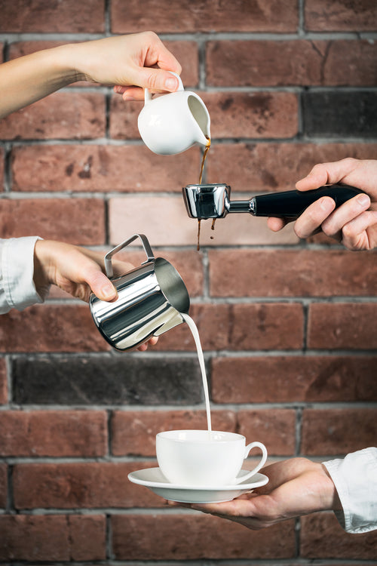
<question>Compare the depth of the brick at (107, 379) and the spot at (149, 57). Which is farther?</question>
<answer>the brick at (107, 379)</answer>
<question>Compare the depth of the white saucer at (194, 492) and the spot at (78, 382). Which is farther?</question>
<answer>the spot at (78, 382)</answer>
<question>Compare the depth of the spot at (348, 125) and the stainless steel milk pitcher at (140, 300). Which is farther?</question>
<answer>the spot at (348, 125)</answer>
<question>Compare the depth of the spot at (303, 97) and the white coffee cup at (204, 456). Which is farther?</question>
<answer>the spot at (303, 97)</answer>
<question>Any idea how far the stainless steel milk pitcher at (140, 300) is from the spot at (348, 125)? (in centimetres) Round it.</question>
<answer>46 centimetres</answer>
